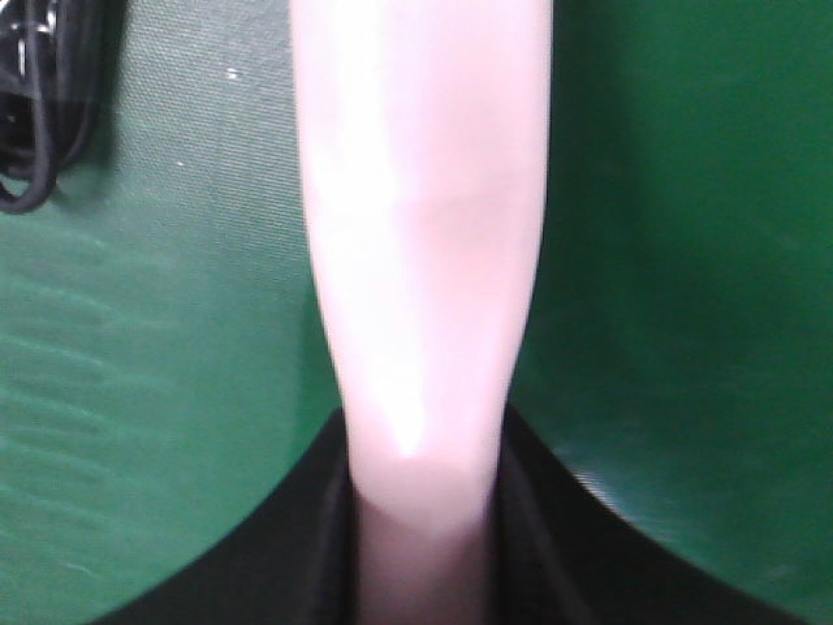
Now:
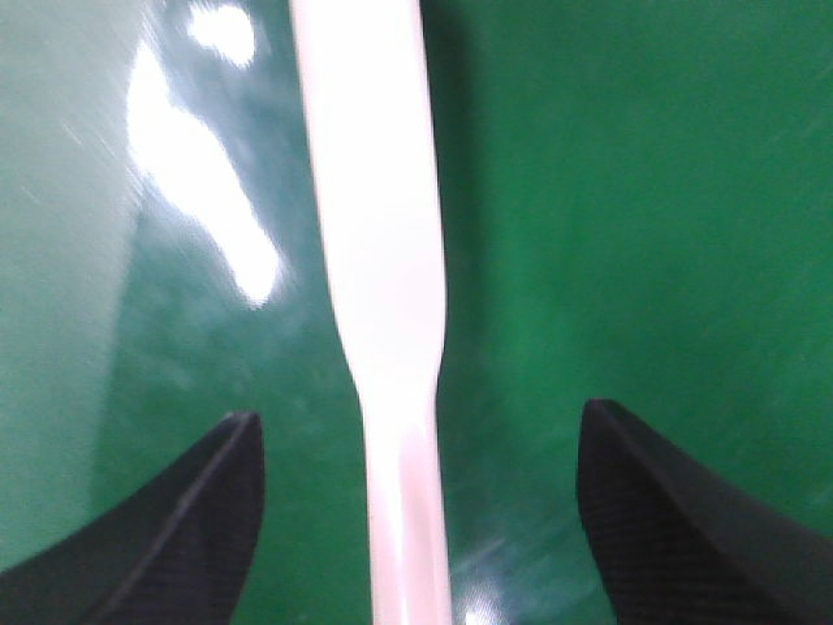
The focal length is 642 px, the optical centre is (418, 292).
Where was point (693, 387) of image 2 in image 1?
out of view
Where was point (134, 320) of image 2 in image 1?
hidden
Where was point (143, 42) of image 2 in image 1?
out of view
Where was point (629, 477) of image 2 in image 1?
on the gripper
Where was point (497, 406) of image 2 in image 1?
[796, 421]
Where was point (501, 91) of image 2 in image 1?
out of view
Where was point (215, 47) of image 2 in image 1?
out of view
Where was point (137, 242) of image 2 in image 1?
hidden
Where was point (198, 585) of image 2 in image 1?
on the gripper
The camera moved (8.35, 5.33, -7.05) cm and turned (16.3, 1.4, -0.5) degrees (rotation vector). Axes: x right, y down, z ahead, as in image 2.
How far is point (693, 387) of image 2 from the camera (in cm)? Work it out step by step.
In image 1: out of view, so can't triangulate
Depth by eye ~ 26.2 cm
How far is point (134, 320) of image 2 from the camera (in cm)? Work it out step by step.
In image 1: hidden, so can't triangulate
Depth by eye ~ 26.2 cm
